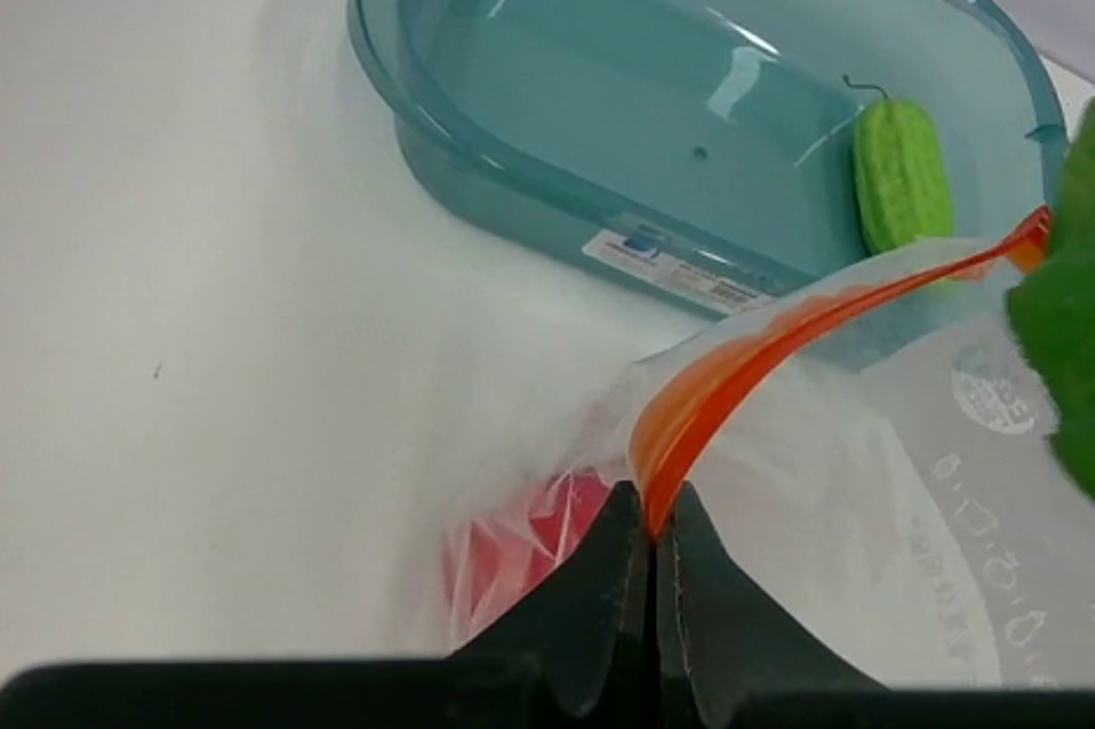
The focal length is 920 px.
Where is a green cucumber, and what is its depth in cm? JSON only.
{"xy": [901, 172], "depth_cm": 49.3}
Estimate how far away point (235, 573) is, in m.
0.321
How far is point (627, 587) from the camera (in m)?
0.099
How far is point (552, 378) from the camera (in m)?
0.404
